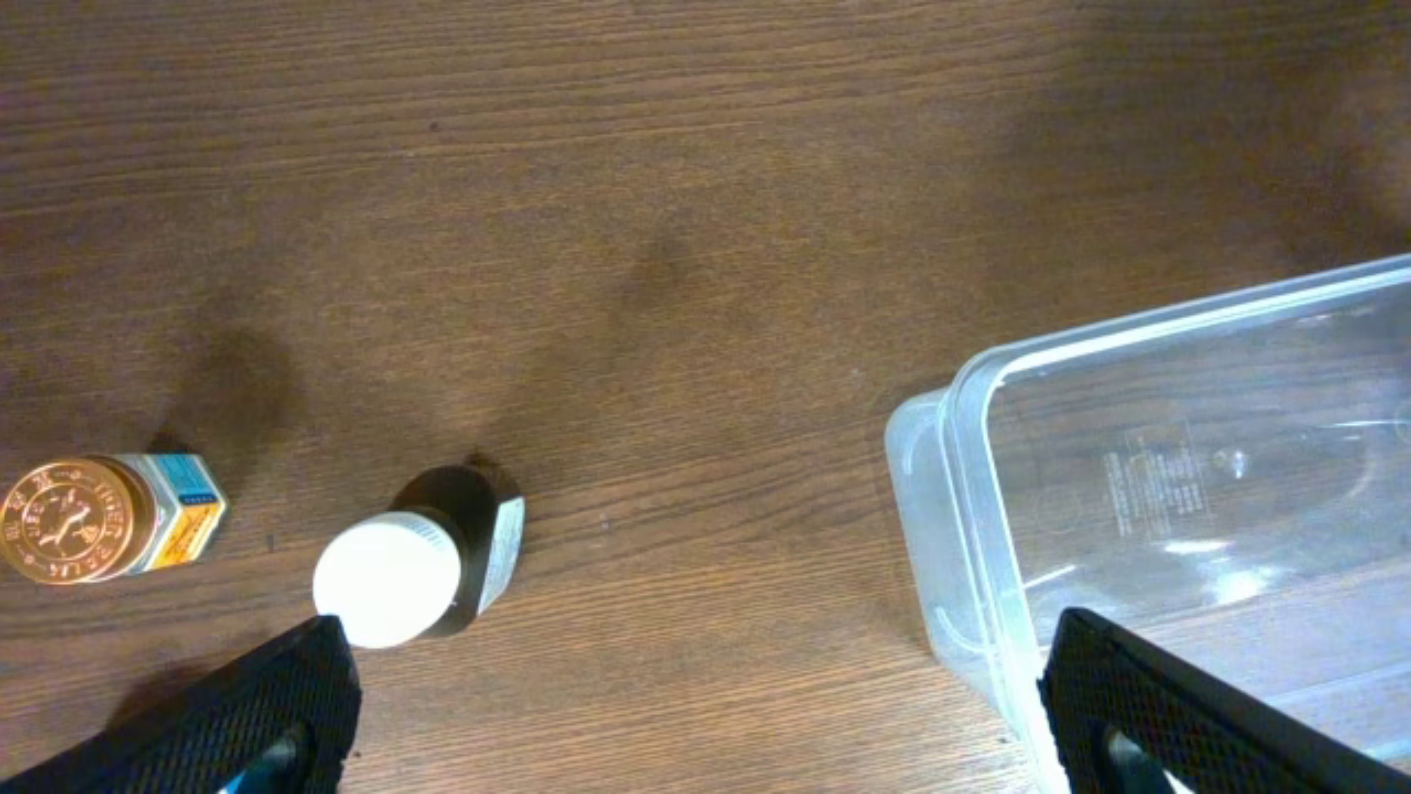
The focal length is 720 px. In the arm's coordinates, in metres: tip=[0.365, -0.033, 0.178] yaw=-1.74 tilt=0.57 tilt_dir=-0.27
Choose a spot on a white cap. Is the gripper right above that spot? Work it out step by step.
White cap: pixel (389, 563)
Spot straight below the gripper: (671, 535)
Error right in the picture ≈ -0.068 m
Error up in the picture ≈ 0.003 m
Picture right, in the arm's axes = (cos(yaw), sin(yaw)) = (cos(-1.74), sin(-1.74)) = (-0.168, -0.986)
Picture up, in the arm's axes = (-sin(yaw), cos(yaw)) = (0.986, -0.168)
Move = error right · picture right + error up · picture up = -0.068 · (-0.168, -0.986) + 0.003 · (0.986, -0.168) = (0.014, 0.067) m
Target = tip + move = (0.365, -0.033) + (0.014, 0.067) = (0.379, 0.034) m
Length of the move = √(0.014² + 0.067²) = 0.068 m
Lined up (within 0.02 m)? 0.068 ≥ 0.02, so no
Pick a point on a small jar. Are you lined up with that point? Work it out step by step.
Small jar: pixel (111, 517)
Spot straight below the gripper: (671, 535)
Error right in the picture ≈ -0.174 m
Error up in the picture ≈ 0.008 m
Picture right, in the arm's axes = (cos(yaw), sin(yaw)) = (cos(-1.74), sin(-1.74)) = (-0.168, -0.986)
Picture up, in the arm's axes = (-sin(yaw), cos(yaw)) = (0.986, -0.168)
Move = error right · picture right + error up · picture up = -0.174 · (-0.168, -0.986) + 0.008 · (0.986, -0.168) = (0.037, 0.170) m
Target = tip + move = (0.365, -0.033) + (0.037, 0.170) = (0.402, 0.137) m
Length of the move = √(0.037² + 0.170²) = 0.174 m
Lined up (within 0.02 m)? 0.174 ≥ 0.02, so no
